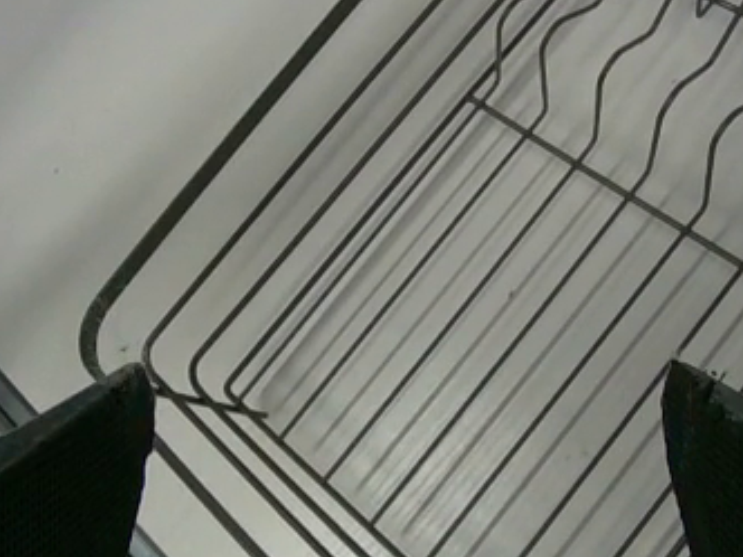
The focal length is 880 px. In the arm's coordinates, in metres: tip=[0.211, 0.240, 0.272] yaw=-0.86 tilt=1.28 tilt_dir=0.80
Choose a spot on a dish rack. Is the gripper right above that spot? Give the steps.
Dish rack: at (569, 168)
Where the gripper would land: (573, 532)
Gap right in the image ≈ 0.011 m
Gap up in the image ≈ 0.172 m
Image right, in the arm's axes = (cos(yaw), sin(yaw)) = (cos(-0.86), sin(-0.86)) = (0.652, -0.758)
Image up, in the arm's axes = (-sin(yaw), cos(yaw)) = (0.758, 0.652)
Move = gap right × image right + gap up × image up = 0.011 × (0.652, -0.758) + 0.172 × (0.758, 0.652) = (0.138, 0.104) m
New position = tip + move = (0.211, 0.240) + (0.138, 0.104) = (0.349, 0.344) m
Length of the move = √(0.138² + 0.104²) = 0.173 m
Lined up (within 0.02 m)? 0.173 ≥ 0.02, so no
